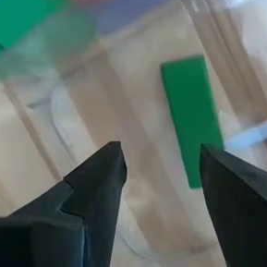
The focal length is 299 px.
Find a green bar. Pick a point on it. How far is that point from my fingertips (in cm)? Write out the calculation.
Where the fingertips would meet: pixel (163, 154), depth ≈ 10.9 cm
Green bar: pixel (192, 120), depth ≈ 16.9 cm
Ahead = object depth - fingertip depth = 16.9 - 10.9 = 6.0 cm
Right of the fingertips ≈ 2.2 cm
Down from the fingertips ≈ -0.9 cm
Straight-line distance = √(ahead² + right² + down²) = √(6.0² + 2.2² + (-0.9)²) = 6.5 cm
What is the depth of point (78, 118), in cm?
20.0
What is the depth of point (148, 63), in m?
0.179
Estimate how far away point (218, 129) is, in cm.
16.7
